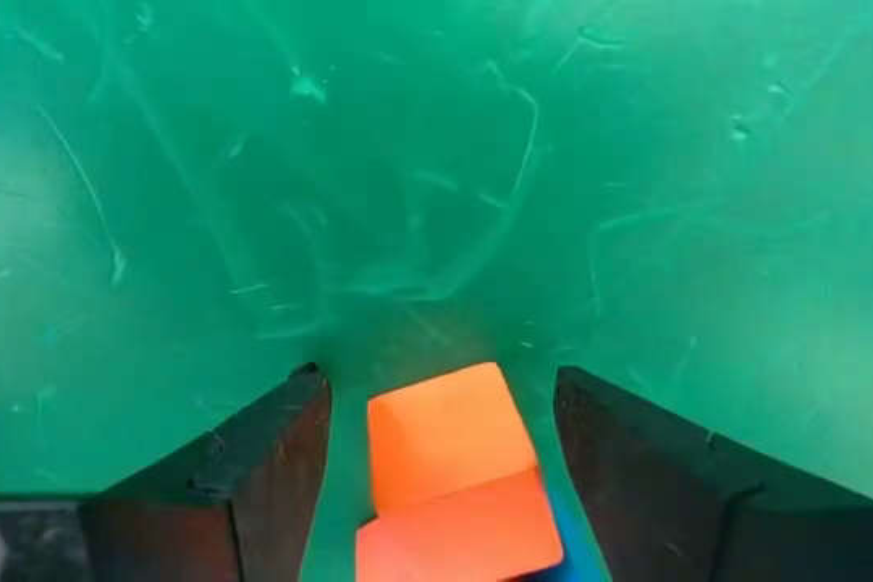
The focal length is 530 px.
From the current fingertip position, the orange block at (442, 435) is reached by moving 0.1 cm left, 0.5 cm down and 1.0 cm back.
